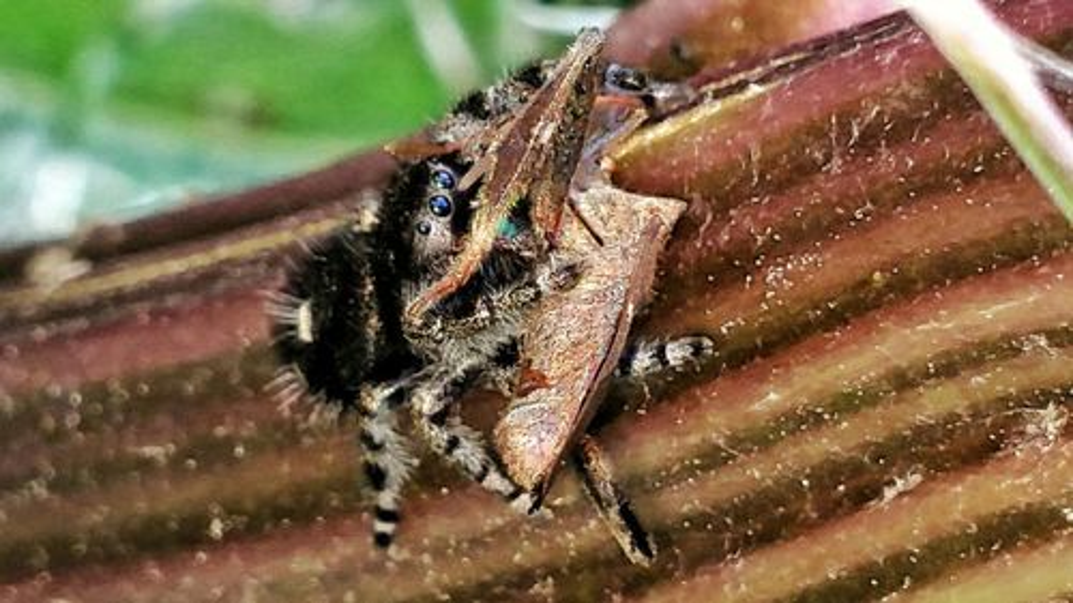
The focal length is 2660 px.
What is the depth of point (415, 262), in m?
0.074
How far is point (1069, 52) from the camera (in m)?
0.070
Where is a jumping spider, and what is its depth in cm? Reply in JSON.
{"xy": [456, 329], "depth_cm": 7.4}
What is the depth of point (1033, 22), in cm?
7.0
